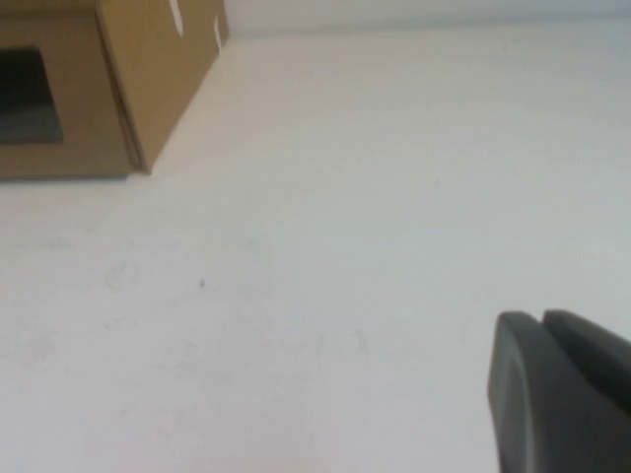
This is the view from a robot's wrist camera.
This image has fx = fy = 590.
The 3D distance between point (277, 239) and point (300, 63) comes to 32 cm.
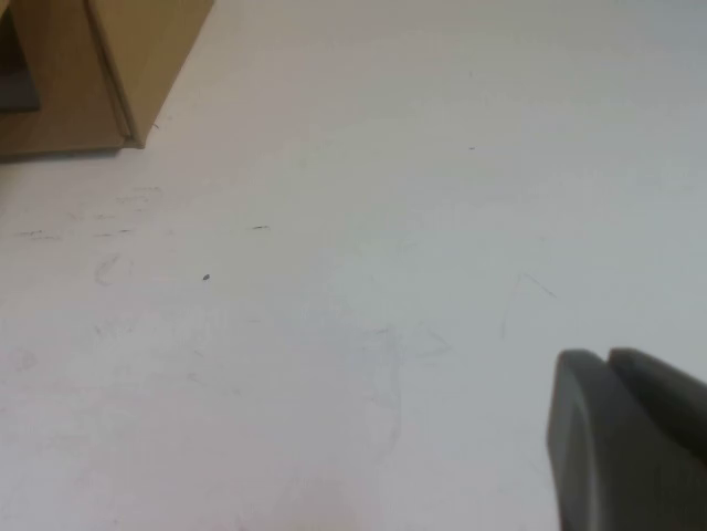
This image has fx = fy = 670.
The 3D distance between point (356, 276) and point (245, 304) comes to 6 cm.
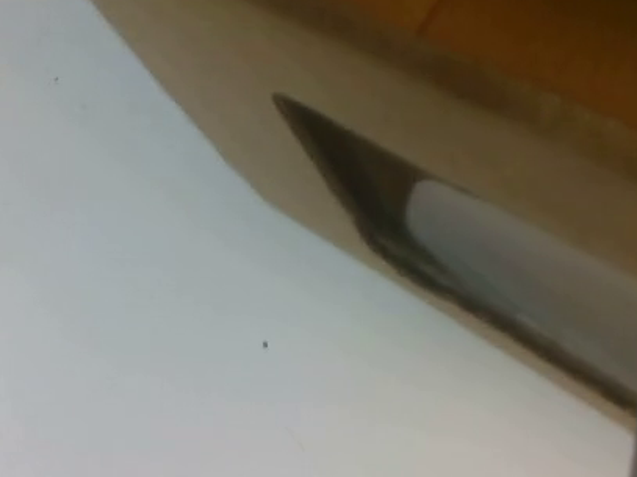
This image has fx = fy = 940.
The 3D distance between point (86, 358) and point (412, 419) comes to 16 cm.
